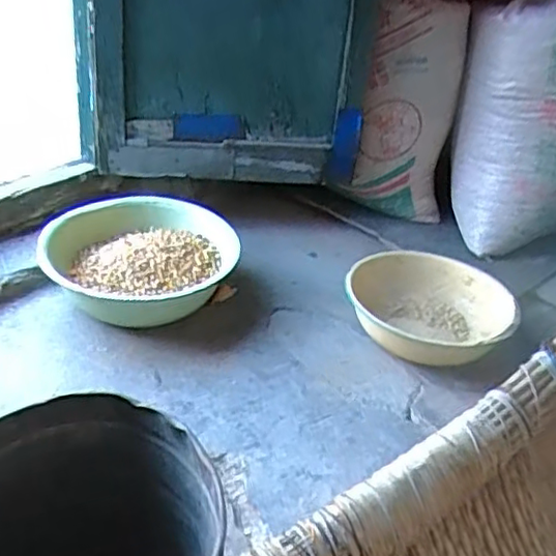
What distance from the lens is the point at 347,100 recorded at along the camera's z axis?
130.3 centimetres

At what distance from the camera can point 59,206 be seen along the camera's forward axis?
1281mm

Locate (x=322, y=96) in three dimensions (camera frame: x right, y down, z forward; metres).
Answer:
(0.087, -0.356, 1.302)

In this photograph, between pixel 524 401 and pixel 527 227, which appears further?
pixel 527 227

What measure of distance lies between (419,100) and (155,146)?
544 millimetres

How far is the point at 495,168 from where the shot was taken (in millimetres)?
1372

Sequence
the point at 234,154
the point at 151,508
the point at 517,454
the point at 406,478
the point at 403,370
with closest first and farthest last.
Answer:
the point at 406,478
the point at 517,454
the point at 151,508
the point at 403,370
the point at 234,154

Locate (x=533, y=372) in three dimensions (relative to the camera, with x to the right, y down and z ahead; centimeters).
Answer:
(16.4, 6.0, 44.5)

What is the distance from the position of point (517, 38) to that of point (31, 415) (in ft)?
3.717

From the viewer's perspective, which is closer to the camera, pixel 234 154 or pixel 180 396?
pixel 180 396

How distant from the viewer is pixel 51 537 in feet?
2.184

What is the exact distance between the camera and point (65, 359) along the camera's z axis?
1.067 metres

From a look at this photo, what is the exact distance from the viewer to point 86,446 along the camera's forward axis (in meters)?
0.635

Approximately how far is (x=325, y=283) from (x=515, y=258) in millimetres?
406

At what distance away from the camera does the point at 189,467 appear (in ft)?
1.914

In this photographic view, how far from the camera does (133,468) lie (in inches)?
26.05

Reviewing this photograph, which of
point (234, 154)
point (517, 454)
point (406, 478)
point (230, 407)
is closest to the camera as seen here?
point (406, 478)

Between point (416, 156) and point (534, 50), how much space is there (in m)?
0.299

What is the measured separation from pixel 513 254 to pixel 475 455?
3.549 ft

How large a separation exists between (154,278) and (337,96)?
50.3cm

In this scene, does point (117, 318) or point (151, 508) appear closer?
point (151, 508)

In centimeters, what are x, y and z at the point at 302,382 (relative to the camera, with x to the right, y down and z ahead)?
(3.9, 16.7, 108.8)

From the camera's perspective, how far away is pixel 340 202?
4.954ft
